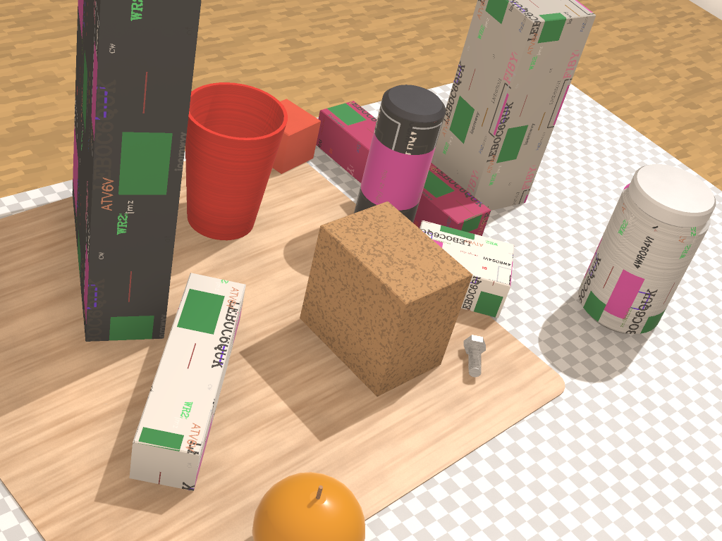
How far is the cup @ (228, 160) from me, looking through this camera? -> 0.816 m
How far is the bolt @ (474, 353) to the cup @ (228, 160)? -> 0.244 m
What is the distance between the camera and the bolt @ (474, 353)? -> 0.820 m
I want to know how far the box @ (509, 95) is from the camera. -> 0.896 m
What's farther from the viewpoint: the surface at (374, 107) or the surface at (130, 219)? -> The surface at (374, 107)
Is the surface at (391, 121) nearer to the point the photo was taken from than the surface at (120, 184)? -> No
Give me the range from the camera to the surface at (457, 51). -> 3.011 m
